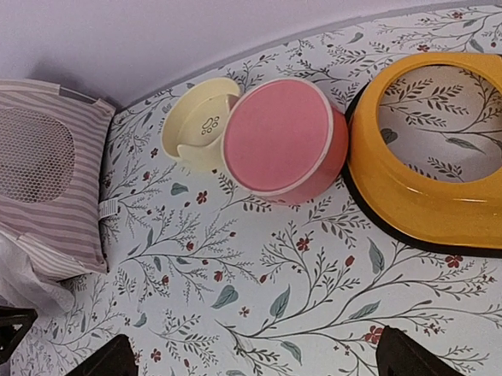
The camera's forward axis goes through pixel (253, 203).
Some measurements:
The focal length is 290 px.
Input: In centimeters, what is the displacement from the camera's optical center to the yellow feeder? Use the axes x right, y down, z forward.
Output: (17.3, 1.1, 17.9)
